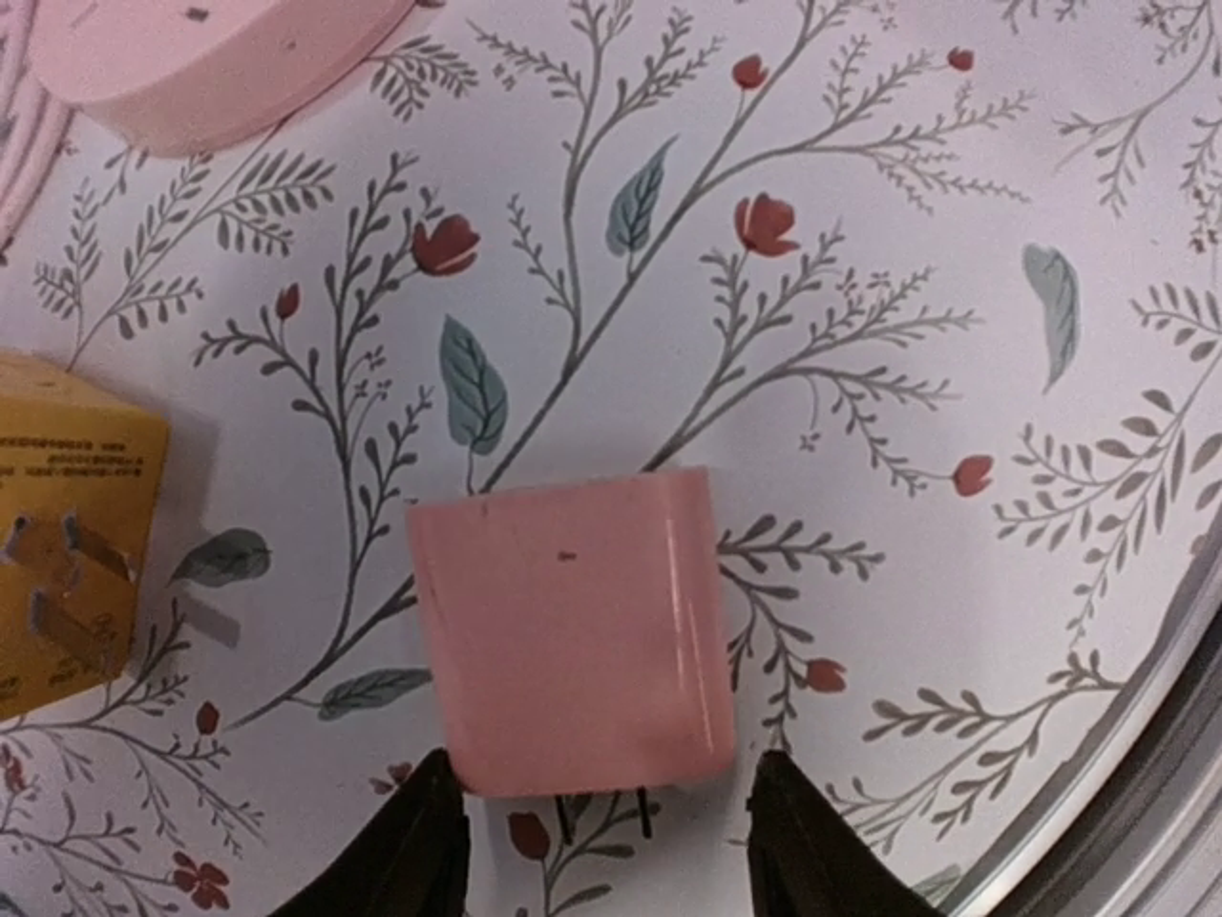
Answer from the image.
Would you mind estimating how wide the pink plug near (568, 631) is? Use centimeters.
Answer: 3.8 centimeters
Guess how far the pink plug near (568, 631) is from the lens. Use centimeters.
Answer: 7.9 centimeters
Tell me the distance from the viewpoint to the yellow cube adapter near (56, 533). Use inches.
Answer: 3.3 inches
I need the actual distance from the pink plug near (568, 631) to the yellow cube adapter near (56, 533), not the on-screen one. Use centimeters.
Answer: 9.1 centimeters
